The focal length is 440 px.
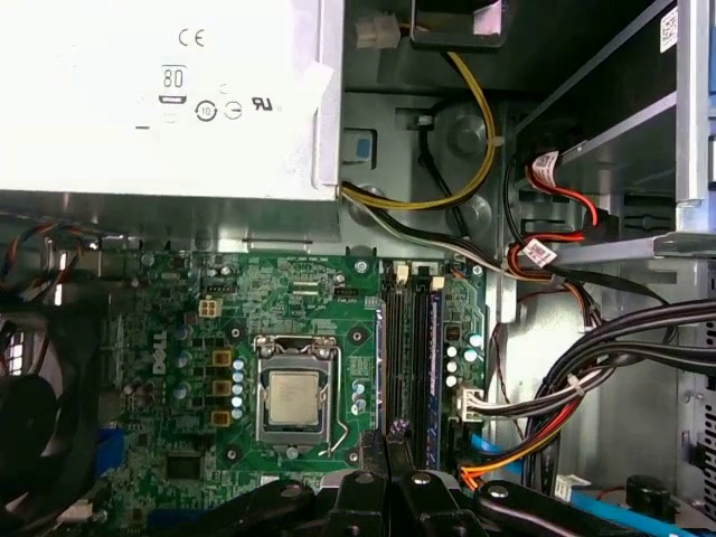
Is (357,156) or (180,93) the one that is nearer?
(180,93)

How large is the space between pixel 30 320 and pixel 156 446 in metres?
0.121

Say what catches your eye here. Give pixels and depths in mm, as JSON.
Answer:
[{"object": "motherboard", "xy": [225, 337], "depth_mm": 274}, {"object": "processor socket", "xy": [293, 396], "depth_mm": 269}, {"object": "bluish stick", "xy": [433, 358], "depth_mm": 265}]

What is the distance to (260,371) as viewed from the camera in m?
0.269

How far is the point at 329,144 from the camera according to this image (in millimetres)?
136

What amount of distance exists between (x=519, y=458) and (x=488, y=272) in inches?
4.46

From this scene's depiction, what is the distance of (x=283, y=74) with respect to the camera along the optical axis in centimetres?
13.6

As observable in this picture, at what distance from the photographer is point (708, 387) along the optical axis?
29.1 cm

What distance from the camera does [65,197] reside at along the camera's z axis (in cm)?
14.3

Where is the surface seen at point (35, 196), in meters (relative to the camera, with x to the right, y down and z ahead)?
(-0.105, -0.025, 0.142)

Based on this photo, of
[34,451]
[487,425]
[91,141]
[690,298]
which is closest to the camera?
[91,141]

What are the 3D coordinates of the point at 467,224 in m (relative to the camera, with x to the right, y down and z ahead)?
(0.072, -0.032, 0.291)

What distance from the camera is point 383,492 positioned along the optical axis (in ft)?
0.331

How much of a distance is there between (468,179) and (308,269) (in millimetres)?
120

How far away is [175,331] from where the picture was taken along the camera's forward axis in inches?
10.57

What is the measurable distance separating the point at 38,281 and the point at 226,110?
15.6 centimetres

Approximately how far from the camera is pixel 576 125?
0.213 meters

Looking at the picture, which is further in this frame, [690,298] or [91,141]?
[690,298]
